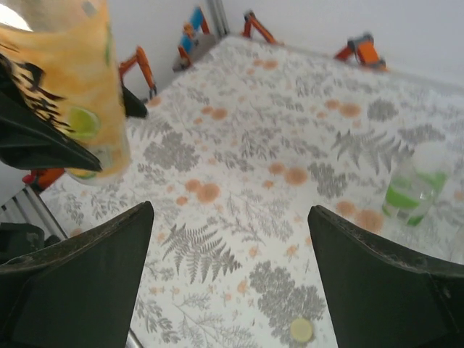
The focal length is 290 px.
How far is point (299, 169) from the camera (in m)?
0.54
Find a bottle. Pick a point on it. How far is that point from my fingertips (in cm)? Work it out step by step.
Where the fingertips would meet: at (230, 209), depth ≈ 14.9 cm
Bottle: at (56, 50), depth ≈ 14.0 cm
Forward = object depth - fingertip depth = 14.0 - 14.9 = -0.9 cm
Right of the fingertips ≈ -8.6 cm
Down from the fingertips ≈ -8.0 cm
Straight-line distance = sqrt(forward^2 + right^2 + down^2) = sqrt((-0.9)^2 + (-8.6)^2 + (-8.0)^2) = 11.8 cm
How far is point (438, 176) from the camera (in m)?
0.34
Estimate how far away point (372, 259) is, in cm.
8.1
